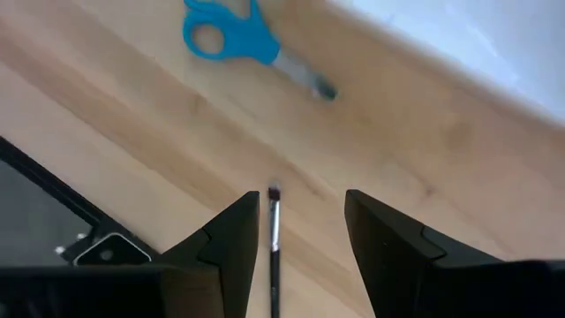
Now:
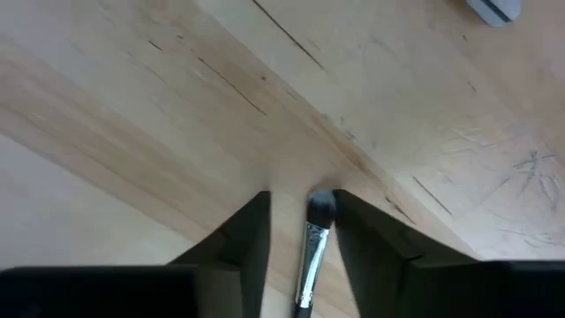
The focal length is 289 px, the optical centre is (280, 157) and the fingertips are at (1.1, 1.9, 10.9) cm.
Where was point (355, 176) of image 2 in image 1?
[287, 173]
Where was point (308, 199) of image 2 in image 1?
[267, 187]
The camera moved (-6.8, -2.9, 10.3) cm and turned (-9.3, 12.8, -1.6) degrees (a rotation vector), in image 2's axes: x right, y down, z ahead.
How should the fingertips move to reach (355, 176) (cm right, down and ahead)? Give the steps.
Match in image 1: (287, 173)
Lens distortion: small
Corrected for the turn = (287, 173) rotated by (9.3, -12.8, 1.6) degrees = (222, 125)
Parallax in x = 222 − 355 = -133 px
Pixels from centre = 222 − 280 = -58 px
Depth = (focal length × move right − pixels from centre × move ahead) / parallax = (289 × (-6.8) − (-58) × 10.3) / (-133) = (-1965.2 − (-597.4)) / (-133) = -1367.8 / (-133) = 10.3 cm
Right of the camera = (x − centre x) × depth / focal length = (355 − 280) × 10.3 / 289 = 2.7 cm
Down from the camera = (y − centre y) × depth / focal length = (176 − 157) × 10.3 / 289 = 0.7 cm
From the fingertips = (right, down, depth) − fingertips = (2.7, 0.7, 10.3) − (1.1, 1.9, 10.9) = (1.6, -1.2, -0.6) cm
Between the fingers? maybe
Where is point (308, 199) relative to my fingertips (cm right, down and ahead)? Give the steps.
Match in image 1: (267, 187)
Lens distortion: small
Corrected for the turn = (267, 187) rotated by (9.3, -12.8, 1.6) degrees = (200, 139)
Parallax in x = 200 − 308 = -108 px
Pixels from centre = 200 − 280 = -80 px
Depth = (focal length × move right − pixels from centre × move ahead) / parallax = (289 × (-6.8) − (-80) × 10.3) / (-108) = (-1965.2 − (-824)) / (-108) = -1141.2 / (-108) = 10.6 cm
Right of the camera = (x − centre x) × depth / focal length = (308 − 280) × 10.6 / 289 = 1.0 cm
Down from the camera = (y − centre y) × depth / focal length = (199 − 157) × 10.6 / 289 = 1.5 cm
From the fingertips = (right, down, depth) − fingertips = (1.0, 1.5, 10.6) − (1.1, 1.9, 10.9) = (-0.1, -0.4, -0.3) cm
Between the fingers? yes
